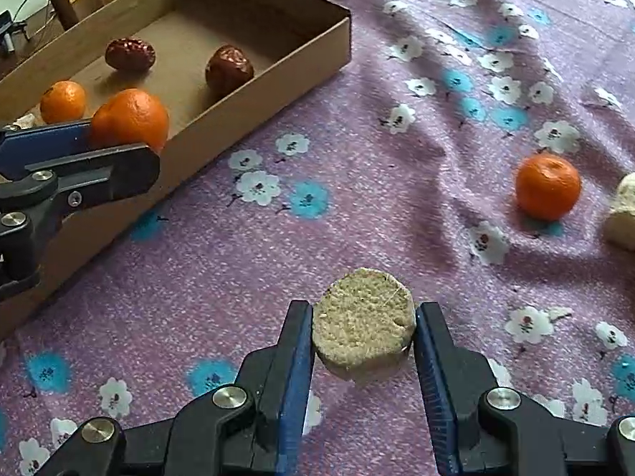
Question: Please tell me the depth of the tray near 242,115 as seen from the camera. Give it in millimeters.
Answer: 239 millimeters

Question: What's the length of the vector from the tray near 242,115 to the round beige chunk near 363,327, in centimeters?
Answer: 16.6 centimeters

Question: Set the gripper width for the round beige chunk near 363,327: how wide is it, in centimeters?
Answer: 2.7 centimeters

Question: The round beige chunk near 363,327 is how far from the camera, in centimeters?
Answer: 11.0 centimeters

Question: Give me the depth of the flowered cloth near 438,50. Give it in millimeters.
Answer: 290 millimeters

